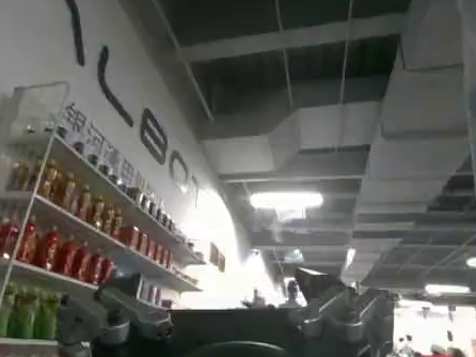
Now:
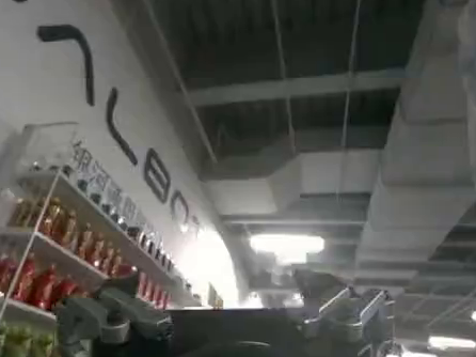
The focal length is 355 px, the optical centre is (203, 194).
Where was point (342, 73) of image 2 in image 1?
[340, 21]
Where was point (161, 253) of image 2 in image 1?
[162, 214]
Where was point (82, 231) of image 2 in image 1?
[82, 193]
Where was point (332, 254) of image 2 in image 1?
[331, 209]
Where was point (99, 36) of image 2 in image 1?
out of view
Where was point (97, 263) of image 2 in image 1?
[99, 224]
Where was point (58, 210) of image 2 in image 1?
[55, 172]
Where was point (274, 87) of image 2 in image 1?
[270, 38]
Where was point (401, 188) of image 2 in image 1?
[400, 140]
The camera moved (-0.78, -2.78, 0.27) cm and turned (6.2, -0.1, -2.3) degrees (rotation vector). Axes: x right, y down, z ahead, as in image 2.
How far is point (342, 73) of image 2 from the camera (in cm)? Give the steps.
Match in image 1: (340, 21)
Lens distortion: small
Without the rotation = (340, 21) rotated by (-6.2, 0.1, 2.3) degrees = (340, 72)
Disparity in x = 340 - 342 = -2 px, too small to triangulate
Depth ≈ 363.7 cm
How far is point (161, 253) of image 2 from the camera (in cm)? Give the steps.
Match in image 1: (162, 214)
Lens distortion: small
Without the rotation = (162, 214) rotated by (-6.2, 0.1, 2.3) degrees = (161, 251)
Disparity in y = 251 - 253 = -2 px, too small to triangulate
Depth ≈ 351.0 cm
